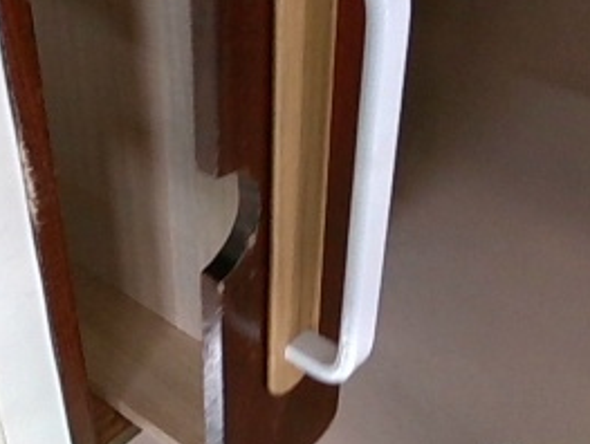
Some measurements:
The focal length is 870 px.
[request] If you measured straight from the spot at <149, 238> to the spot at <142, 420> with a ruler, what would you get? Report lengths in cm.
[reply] Close to 8.4 cm.
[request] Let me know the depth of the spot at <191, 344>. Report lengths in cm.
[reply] Depth: 44.0 cm.
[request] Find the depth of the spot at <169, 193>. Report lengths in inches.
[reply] It's 15.1 in away.
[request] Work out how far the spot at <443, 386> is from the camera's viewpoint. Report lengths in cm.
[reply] Roughly 54.4 cm from the viewpoint.
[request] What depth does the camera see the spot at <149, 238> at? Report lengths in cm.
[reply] About 41.2 cm from the camera.
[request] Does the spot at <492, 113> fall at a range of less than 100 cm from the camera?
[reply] Yes
